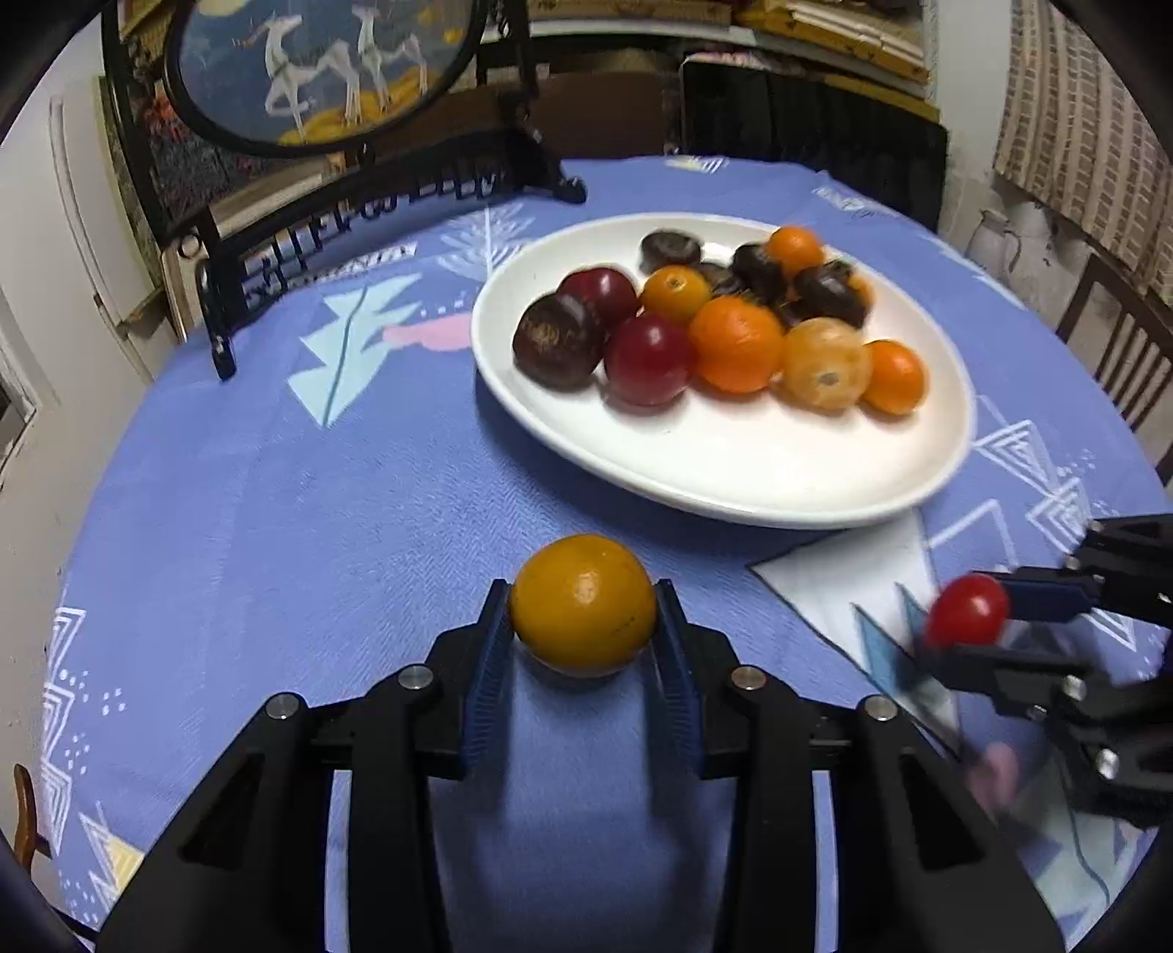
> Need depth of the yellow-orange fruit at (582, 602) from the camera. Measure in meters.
0.098 m.
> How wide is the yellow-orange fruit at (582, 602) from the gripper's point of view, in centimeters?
3.5 cm.
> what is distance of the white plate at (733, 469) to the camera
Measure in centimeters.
16.9 cm.
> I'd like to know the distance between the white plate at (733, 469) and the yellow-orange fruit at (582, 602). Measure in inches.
3.9 in.
